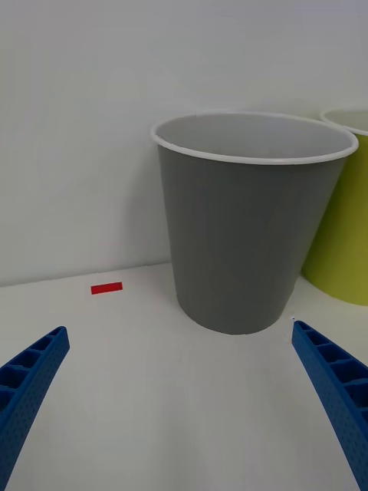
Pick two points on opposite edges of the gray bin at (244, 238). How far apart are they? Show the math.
Actual size ≈ 26.3 cm
Edges: (250, 113), (281, 312)
Apparent size = √((281 - 250)² + (312 - 113)²) = 201 px
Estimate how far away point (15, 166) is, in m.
0.369
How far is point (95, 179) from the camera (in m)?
0.402
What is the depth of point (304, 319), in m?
0.401
